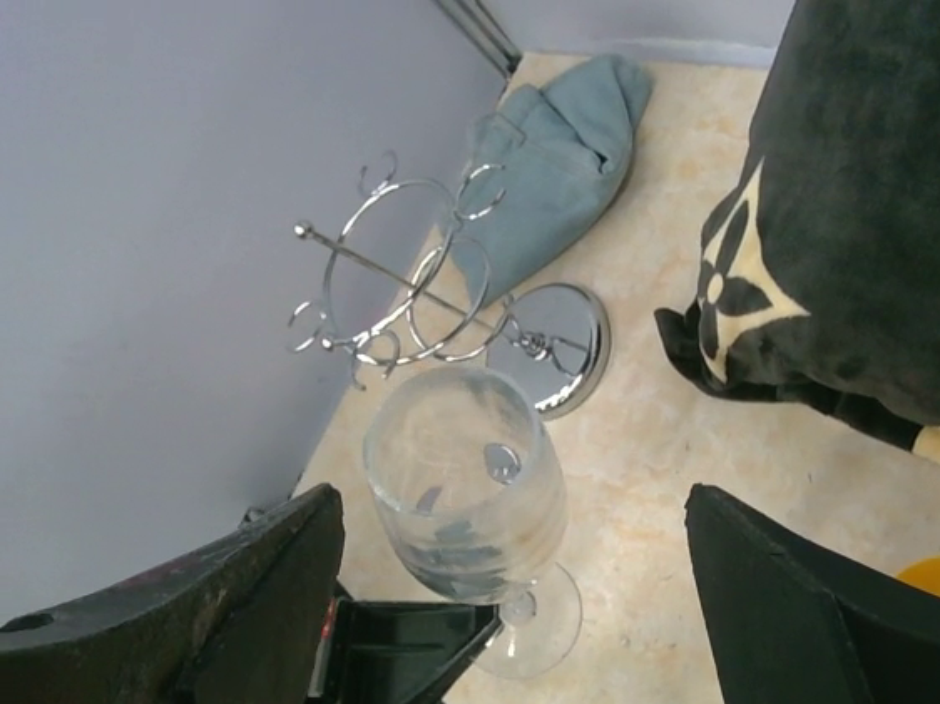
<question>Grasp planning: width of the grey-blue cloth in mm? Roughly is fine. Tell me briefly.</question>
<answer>263 mm or so.</answer>
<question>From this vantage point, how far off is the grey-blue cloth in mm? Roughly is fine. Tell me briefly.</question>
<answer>Its depth is about 713 mm.</answer>
